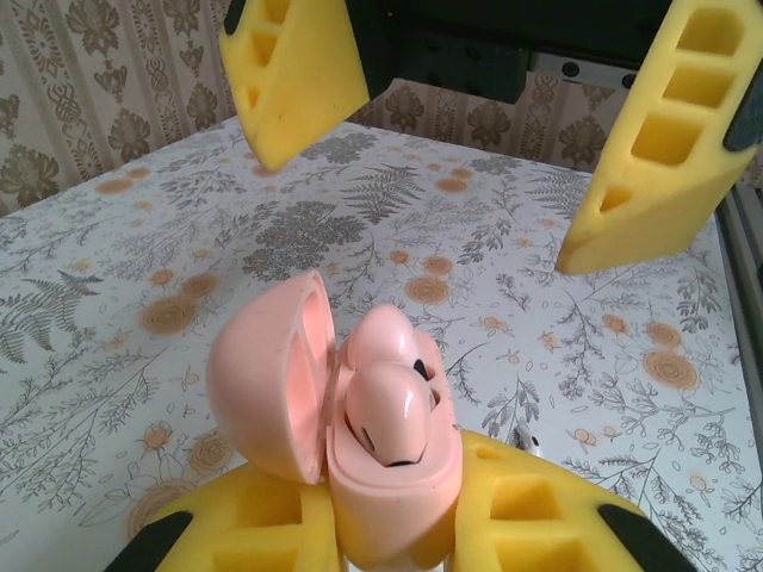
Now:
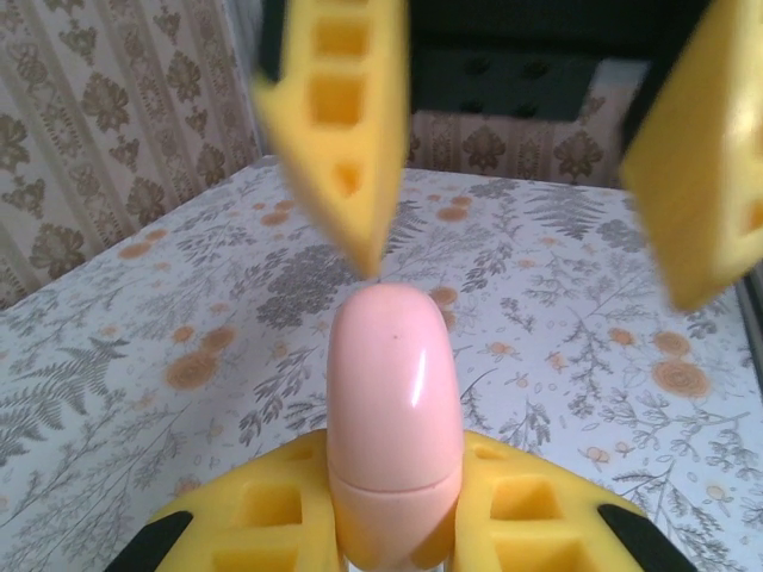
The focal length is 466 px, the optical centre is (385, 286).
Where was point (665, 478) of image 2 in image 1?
[650, 465]
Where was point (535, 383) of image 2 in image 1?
[527, 360]
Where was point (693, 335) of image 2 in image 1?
[685, 329]
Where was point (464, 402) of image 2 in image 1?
[454, 373]
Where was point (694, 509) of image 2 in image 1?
[676, 497]
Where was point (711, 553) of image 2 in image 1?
[690, 541]
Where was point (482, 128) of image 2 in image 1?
[488, 102]
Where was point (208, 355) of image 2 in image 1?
[187, 301]
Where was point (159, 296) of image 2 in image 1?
[138, 235]
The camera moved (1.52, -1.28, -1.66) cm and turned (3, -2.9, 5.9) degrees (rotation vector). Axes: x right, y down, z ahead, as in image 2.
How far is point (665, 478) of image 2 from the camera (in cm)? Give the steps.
In image 1: (650, 465)
Lens distortion: small
Without the rotation = (650, 465) rotated by (-3, 2.9, -5.9) degrees = (708, 469)
Disparity in x = 708 - 665 = 43 px
Pixels from centre = 708 - 385 = 323 px
Depth = (focal length × move right - pixels from centre × move ahead) / disparity = (466 × 1.52 - 323 × (-1.66)) / 43 = (708.32 - (-536.18)) / 43 = 1244.5 / 43 = 28.9 cm
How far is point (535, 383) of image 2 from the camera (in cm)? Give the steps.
In image 1: (527, 360)
Lens distortion: small
Without the rotation = (527, 360) rotated by (-3, 2.9, -5.9) degrees = (563, 370)
Disparity in x = 563 - 535 = 28 px
Pixels from centre = 563 - 385 = 178 px
Depth = (focal length × move right - pixels from centre × move ahead) / disparity = (466 × 1.52 - 178 × (-1.66)) / 28 = (708.32 - (-295.48)) / 28 = 1003.8 / 28 = 35.9 cm
